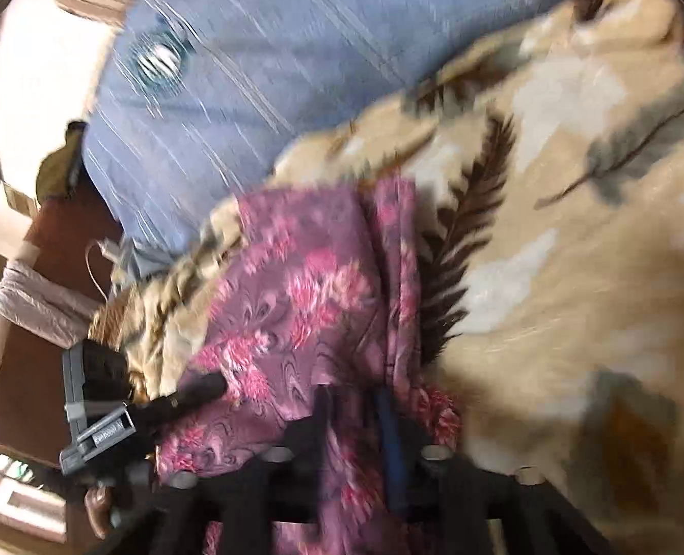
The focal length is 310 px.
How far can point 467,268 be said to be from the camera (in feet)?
0.500

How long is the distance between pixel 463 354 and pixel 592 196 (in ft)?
0.324

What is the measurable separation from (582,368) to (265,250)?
0.207 m

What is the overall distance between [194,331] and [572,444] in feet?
1.398

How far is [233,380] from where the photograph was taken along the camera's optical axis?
0.574 ft

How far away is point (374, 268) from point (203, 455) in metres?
0.144

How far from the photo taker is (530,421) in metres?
0.090

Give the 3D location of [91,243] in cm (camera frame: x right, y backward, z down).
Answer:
(-71.6, -68.4, -12.2)

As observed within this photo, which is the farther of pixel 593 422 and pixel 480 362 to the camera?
pixel 480 362

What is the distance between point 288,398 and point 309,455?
6.6 centimetres

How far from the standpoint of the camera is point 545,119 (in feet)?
0.493

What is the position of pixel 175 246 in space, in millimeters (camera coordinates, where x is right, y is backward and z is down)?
(-357, -608, -74)

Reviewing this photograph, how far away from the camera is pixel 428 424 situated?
0.114 metres

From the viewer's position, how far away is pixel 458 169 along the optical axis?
7.65 inches

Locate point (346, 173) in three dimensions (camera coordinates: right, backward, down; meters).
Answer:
(0.004, -0.291, -0.101)

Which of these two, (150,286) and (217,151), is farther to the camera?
(150,286)

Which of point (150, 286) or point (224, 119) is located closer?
point (224, 119)

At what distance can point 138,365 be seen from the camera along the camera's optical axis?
0.491 meters

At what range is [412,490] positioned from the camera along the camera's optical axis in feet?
0.215

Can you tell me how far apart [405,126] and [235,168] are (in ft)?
0.891

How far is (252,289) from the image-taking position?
0.213m

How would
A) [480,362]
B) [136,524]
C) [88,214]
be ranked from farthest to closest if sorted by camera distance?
1. [88,214]
2. [480,362]
3. [136,524]

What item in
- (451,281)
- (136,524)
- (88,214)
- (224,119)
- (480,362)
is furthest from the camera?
(88,214)
